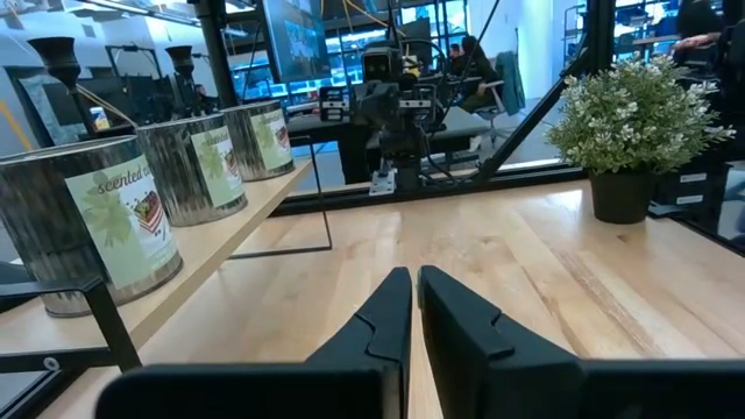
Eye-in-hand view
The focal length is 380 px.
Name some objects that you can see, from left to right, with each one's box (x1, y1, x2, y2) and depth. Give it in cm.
- wooden shelf: [0, 161, 311, 355]; 20.3 cm
- silver metal can: [0, 136, 182, 317]; 19.5 cm
- silver metal can: [137, 114, 248, 227]; 32.0 cm
- silver metal can: [221, 101, 295, 182]; 44.3 cm
- large monitor: [257, 0, 332, 83]; 111.3 cm
- potted green plant: [547, 56, 735, 223]; 44.7 cm

